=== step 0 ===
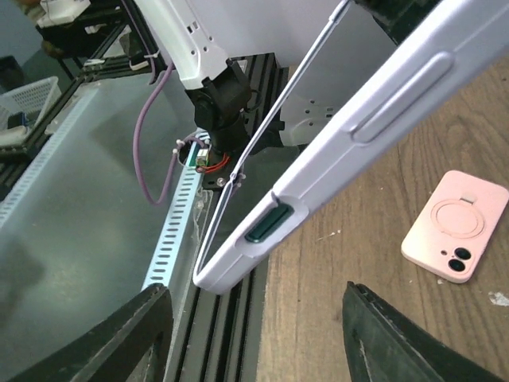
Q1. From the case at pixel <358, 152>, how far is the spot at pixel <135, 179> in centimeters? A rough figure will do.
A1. 56 centimeters

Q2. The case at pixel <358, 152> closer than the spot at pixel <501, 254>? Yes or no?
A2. yes

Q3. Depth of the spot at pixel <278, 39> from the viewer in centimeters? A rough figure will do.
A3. 70 centimeters

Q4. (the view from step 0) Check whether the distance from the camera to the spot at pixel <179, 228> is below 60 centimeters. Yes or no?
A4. yes

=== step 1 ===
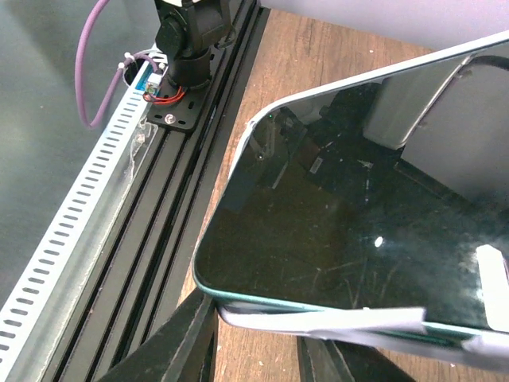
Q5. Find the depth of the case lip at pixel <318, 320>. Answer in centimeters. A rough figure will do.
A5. 6 centimeters

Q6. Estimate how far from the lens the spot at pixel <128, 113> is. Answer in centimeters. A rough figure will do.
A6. 45 centimeters

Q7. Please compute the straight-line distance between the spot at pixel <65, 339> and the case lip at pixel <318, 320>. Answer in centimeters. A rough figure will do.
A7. 35 centimeters

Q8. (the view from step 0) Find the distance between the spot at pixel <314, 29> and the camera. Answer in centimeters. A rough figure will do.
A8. 67 centimeters

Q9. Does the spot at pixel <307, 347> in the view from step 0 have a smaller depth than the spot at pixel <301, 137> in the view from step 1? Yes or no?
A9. no

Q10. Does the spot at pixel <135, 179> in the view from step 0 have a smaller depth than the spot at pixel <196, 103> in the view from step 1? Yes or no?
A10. no

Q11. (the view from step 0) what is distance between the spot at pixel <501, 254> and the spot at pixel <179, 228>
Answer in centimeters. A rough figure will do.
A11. 41 centimeters

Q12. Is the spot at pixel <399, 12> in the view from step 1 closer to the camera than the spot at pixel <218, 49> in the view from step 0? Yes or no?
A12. no

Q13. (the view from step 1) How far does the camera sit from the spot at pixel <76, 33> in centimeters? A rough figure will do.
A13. 51 centimeters

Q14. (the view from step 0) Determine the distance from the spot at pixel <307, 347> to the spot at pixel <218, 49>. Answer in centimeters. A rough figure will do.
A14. 38 centimeters

